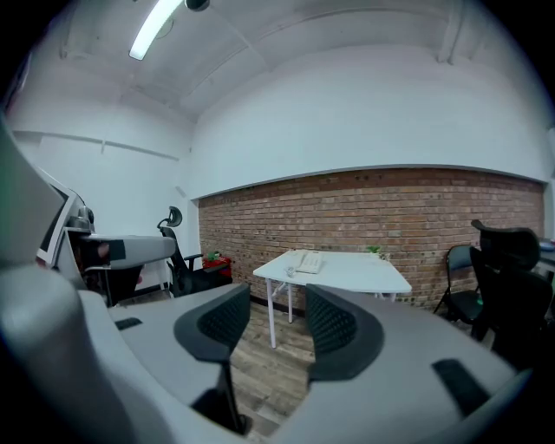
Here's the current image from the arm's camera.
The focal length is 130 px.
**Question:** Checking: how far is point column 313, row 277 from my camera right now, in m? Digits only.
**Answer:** 0.622

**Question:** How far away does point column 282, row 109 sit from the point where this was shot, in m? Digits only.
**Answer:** 1.108

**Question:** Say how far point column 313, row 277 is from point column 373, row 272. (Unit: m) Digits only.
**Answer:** 0.338

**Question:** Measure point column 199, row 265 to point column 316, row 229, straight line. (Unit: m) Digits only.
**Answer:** 1.994

